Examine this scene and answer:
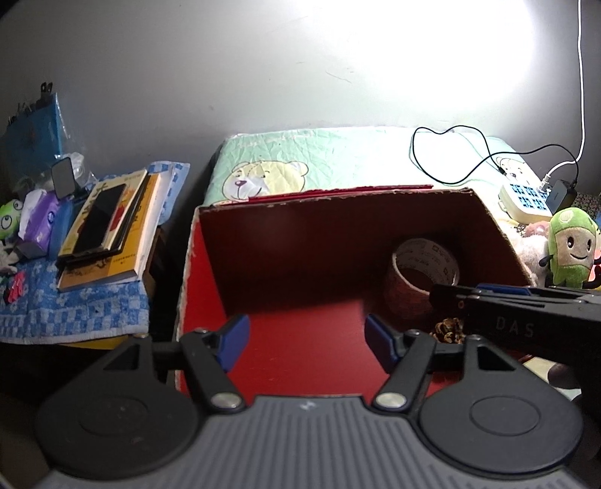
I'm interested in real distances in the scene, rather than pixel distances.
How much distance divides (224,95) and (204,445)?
1.995ft

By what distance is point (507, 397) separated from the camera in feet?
0.160

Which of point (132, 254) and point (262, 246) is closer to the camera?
point (262, 246)

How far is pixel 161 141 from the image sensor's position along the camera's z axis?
57.0 cm

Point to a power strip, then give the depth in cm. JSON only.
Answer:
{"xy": [527, 199], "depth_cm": 39.4}

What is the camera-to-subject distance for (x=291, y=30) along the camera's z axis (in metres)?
0.427

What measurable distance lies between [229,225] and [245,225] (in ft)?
0.051

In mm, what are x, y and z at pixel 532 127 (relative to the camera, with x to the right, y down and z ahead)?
(699, -362, 576)

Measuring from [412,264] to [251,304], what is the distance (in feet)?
0.669

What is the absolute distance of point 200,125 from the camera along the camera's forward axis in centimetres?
56.1

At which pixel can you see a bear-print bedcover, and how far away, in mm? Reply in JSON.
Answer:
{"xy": [339, 161], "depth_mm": 507}

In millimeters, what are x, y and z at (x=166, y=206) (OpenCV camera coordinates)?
(-243, -70, 466)

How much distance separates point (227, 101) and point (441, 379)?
1.986 feet

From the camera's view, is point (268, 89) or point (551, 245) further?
point (268, 89)

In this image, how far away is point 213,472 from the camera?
3.6 cm

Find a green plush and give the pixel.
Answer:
(571, 248)

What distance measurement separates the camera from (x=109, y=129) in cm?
51.4

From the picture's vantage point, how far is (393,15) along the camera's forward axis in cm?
40.0

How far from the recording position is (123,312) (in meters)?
0.323

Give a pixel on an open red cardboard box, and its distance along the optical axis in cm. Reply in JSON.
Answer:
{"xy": [203, 301], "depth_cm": 22.5}

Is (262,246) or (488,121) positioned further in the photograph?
(488,121)
